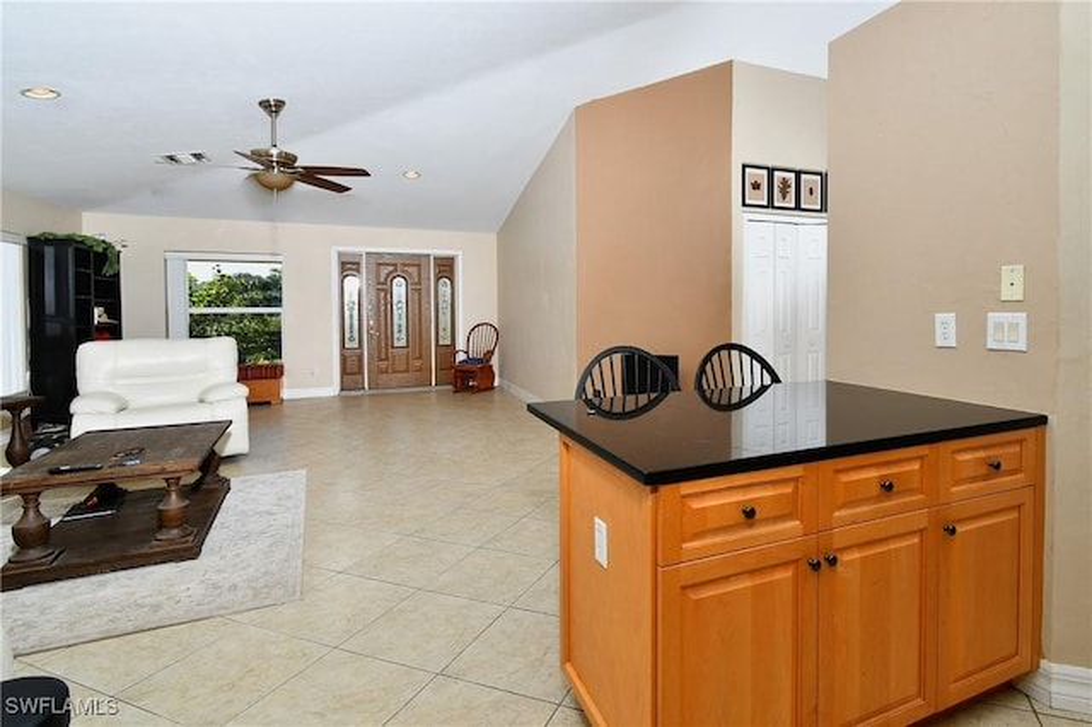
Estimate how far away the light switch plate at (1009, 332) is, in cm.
180.0
